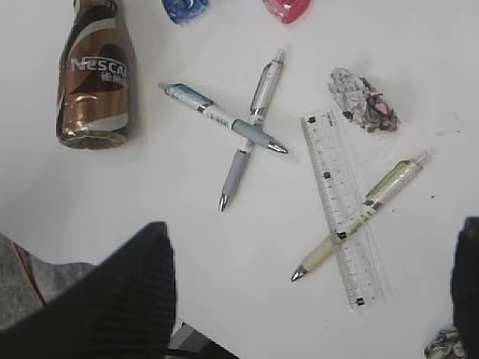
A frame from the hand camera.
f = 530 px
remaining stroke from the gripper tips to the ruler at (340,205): 262 millimeters
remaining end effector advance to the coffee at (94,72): 343 millimeters
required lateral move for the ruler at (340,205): right
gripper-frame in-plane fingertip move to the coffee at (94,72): 181 millimeters left; 77 millimeters down
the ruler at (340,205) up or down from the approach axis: down
